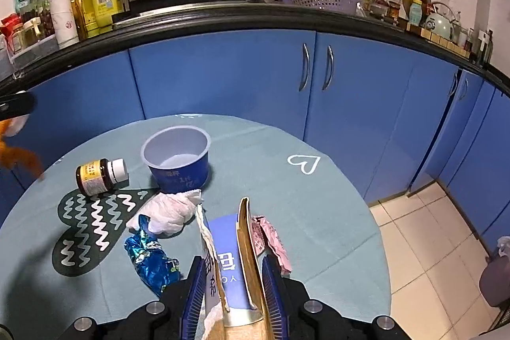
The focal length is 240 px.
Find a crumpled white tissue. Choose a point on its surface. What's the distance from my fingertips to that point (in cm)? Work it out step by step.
Where the fingertips would meet: at (235, 267), depth: about 12.9 cm
Crumpled white tissue: at (170, 215), depth: about 24.7 cm
Ahead = object depth - fingertip depth = 24.7 - 12.9 = 11.8 cm
Right of the fingertips: about -6.6 cm
Down from the fingertips: about -2.1 cm
Total distance = sqrt(ahead^2 + right^2 + down^2) = sqrt(11.8^2 + (-6.6)^2 + (-2.1)^2) = 13.7 cm
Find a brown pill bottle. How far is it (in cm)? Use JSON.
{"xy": [99, 177], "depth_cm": 27.6}
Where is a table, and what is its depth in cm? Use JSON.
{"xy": [332, 232], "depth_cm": 25.0}
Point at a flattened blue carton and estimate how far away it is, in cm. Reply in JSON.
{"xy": [232, 271], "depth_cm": 12.3}
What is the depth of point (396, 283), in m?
0.764
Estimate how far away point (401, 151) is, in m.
0.770
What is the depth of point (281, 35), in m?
0.387
